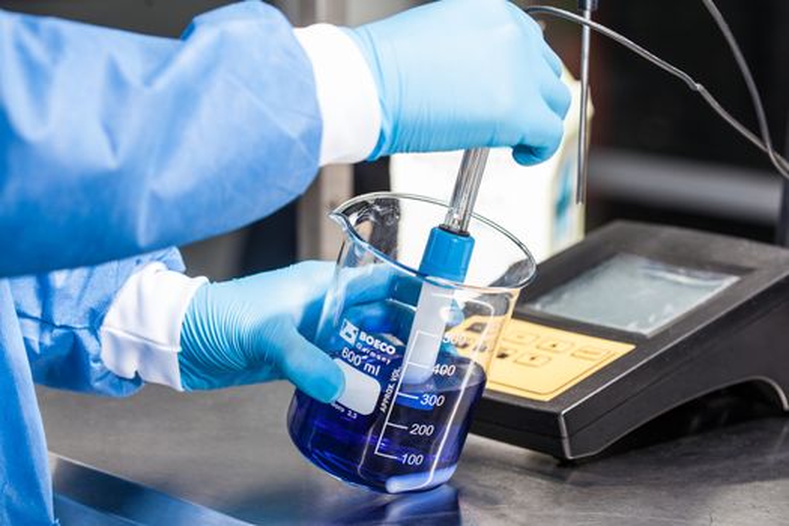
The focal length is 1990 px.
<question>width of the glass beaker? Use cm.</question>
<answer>approximately 7.6 centimetres</answer>
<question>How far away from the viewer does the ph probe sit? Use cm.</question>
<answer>approximately 86.4 centimetres</answer>
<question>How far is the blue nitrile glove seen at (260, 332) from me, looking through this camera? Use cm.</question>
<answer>approximately 95.3 centimetres</answer>
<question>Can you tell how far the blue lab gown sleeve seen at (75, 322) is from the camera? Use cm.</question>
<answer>approximately 98.1 centimetres</answer>
